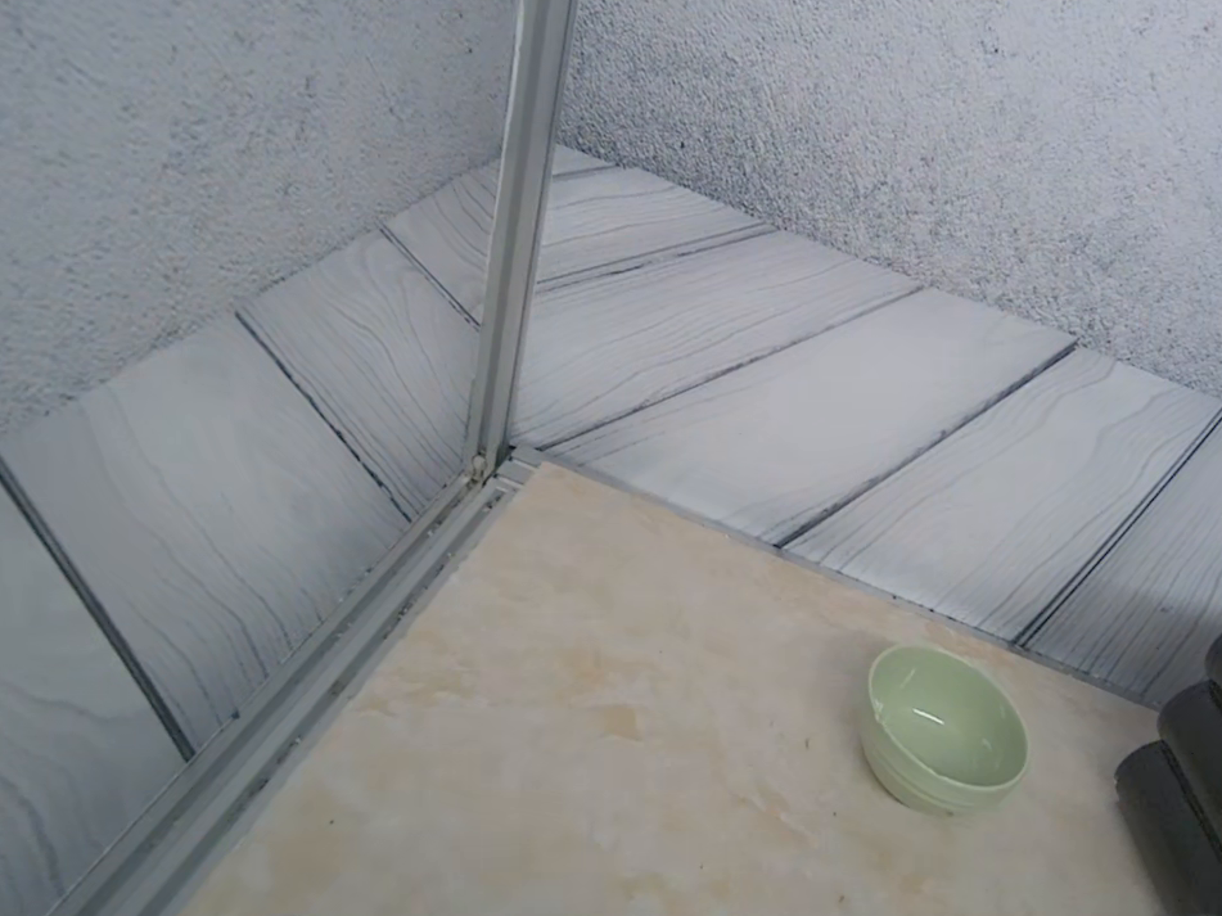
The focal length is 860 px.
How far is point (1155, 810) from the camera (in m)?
0.574
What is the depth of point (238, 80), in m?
0.365
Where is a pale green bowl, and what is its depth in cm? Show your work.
Pixel: (964, 739)
Edge pixels: (934, 814), (956, 657)
Size in pixels = √((956 - 934)² + (814 - 657)²) = 159 px
True size ≈ 10.8 cm
Depth = focal length · true size / size in pixels = 860 · 10.8 / 159 = 58.4 cm
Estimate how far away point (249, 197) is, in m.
0.396
